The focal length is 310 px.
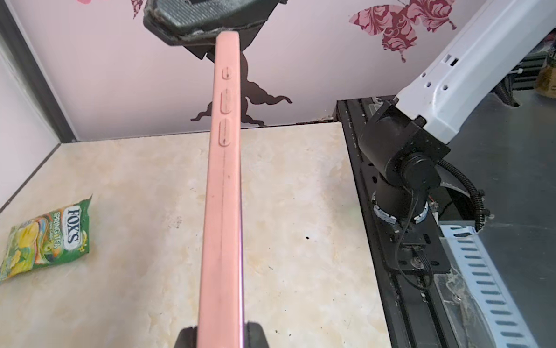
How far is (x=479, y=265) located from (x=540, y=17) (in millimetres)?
253

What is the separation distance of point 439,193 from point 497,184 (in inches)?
3.45

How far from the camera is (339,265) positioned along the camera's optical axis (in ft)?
1.446

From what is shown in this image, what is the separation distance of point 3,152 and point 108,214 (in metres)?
0.355

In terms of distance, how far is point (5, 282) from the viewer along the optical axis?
1.419 feet

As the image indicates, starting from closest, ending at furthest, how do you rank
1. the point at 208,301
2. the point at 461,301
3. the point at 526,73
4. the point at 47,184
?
the point at 208,301
the point at 461,301
the point at 47,184
the point at 526,73

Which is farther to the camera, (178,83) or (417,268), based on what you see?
(178,83)

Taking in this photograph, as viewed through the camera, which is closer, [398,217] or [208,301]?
[208,301]

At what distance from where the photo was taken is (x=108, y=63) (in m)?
0.679

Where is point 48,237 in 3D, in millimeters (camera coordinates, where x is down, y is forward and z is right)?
(101, 464, -387)

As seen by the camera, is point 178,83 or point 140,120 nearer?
point 178,83

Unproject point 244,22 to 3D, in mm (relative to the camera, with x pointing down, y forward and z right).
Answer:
(-67, 147, -17)

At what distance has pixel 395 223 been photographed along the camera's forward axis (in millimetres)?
469

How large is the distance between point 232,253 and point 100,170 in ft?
2.186

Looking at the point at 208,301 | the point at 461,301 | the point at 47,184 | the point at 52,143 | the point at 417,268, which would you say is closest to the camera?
the point at 208,301

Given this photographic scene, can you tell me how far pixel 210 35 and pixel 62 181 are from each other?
66.5 centimetres

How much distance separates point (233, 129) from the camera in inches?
4.13

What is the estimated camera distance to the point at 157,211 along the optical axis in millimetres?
529

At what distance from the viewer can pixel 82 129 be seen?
79.3cm

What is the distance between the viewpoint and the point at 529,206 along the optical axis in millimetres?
492

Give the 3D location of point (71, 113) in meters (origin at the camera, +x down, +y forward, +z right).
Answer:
(-0.156, 0.762, -0.567)

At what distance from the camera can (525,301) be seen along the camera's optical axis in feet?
1.304

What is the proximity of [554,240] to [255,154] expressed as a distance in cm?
42.5
